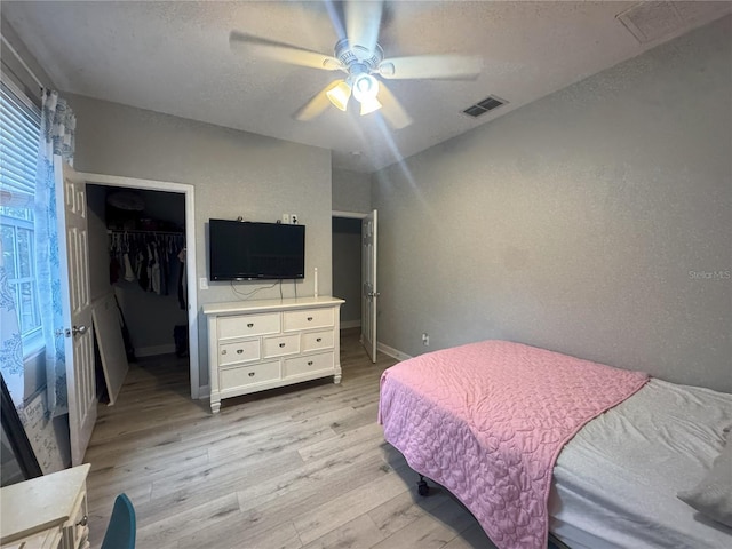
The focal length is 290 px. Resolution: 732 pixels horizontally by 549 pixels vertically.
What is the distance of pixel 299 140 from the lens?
3.10 meters

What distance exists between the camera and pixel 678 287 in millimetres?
1728

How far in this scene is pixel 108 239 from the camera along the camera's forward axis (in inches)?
142

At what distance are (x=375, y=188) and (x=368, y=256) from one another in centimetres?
107

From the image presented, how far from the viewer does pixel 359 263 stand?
18.8 feet

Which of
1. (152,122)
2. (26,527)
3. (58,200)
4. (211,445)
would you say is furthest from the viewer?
(152,122)

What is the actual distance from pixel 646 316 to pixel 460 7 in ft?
6.91

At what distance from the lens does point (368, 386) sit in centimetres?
310

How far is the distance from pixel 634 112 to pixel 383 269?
114 inches

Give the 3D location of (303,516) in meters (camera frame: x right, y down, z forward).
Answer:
(-0.33, 1.28, 1.55)

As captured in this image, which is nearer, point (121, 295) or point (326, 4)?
point (326, 4)

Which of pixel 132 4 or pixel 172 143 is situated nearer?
pixel 132 4

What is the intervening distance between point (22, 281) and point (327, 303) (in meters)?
2.08

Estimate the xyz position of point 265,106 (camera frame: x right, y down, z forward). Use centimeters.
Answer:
(-83, -140, 243)

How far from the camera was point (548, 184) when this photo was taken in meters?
2.31

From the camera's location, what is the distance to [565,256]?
2.22 meters

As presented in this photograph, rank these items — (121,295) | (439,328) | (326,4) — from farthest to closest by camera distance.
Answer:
(121,295) > (439,328) > (326,4)

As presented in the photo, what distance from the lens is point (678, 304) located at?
1731 millimetres

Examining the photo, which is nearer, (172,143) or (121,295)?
(172,143)

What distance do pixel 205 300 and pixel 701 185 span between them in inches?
146

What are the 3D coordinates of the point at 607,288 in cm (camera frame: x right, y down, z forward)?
(167, 10, 201)

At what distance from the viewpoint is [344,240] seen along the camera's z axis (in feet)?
18.3

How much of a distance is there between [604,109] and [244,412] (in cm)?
362
